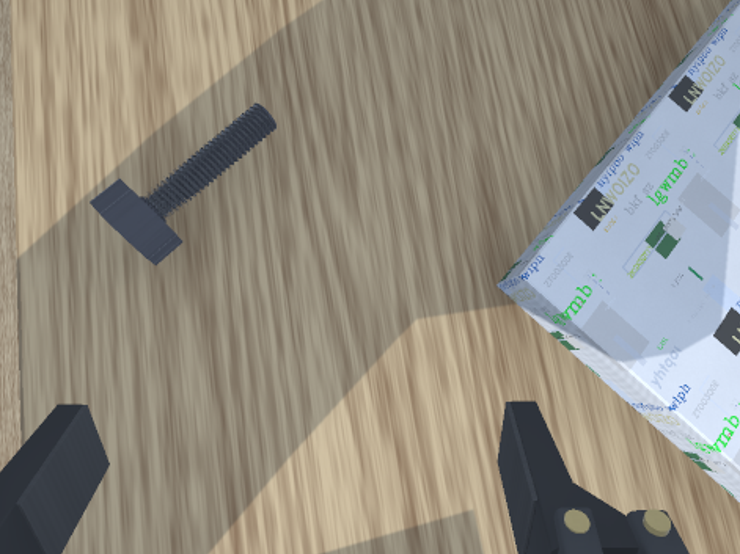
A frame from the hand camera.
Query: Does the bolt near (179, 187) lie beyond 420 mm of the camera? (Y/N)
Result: N
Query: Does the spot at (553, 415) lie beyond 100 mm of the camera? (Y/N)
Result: Y
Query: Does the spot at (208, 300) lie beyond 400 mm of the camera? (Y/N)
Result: N
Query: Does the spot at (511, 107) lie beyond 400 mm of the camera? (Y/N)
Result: N
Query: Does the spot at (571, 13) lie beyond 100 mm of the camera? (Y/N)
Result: Y
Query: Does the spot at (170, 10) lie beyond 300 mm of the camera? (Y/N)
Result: N
